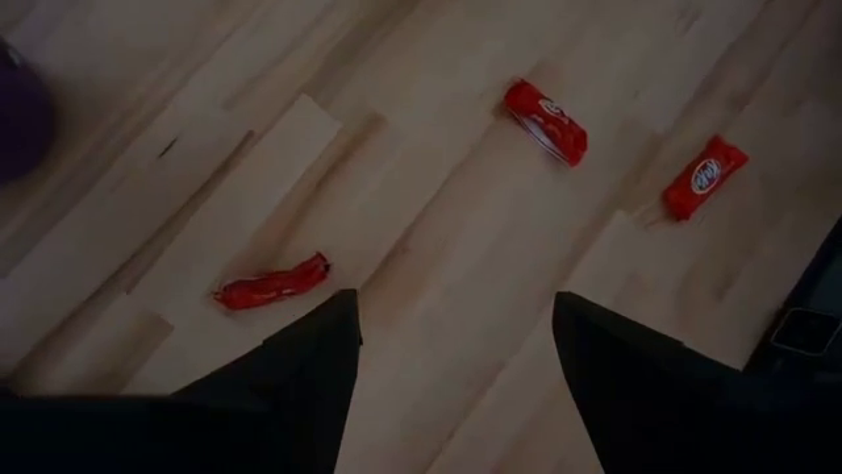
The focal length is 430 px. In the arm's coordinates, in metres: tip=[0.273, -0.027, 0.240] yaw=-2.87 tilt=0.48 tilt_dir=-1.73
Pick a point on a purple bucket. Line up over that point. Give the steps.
Purple bucket: pixel (28, 109)
Spot straight below the gripper: (375, 288)
Error right in the picture ≈ -0.228 m
Error up in the picture ≈ 0.120 m
Picture right, in the arm's axes = (cos(yaw), sin(yaw)) = (cos(-2.87), sin(-2.87)) = (-0.963, -0.268)
Picture up, in the arm's axes = (-sin(yaw), cos(yaw)) = (0.268, -0.963)
Move = error right · picture right + error up · picture up = -0.228 · (-0.963, -0.268) + 0.120 · (0.268, -0.963) = (0.252, -0.054) m
New position = tip + move = (0.273, -0.027) + (0.252, -0.054) = (0.525, -0.081) m
Length of the move = √(0.252² + (-0.054)²) = 0.258 m
Lined up to begin with (within 0.02 m)? 0.258 ≥ 0.02, so no
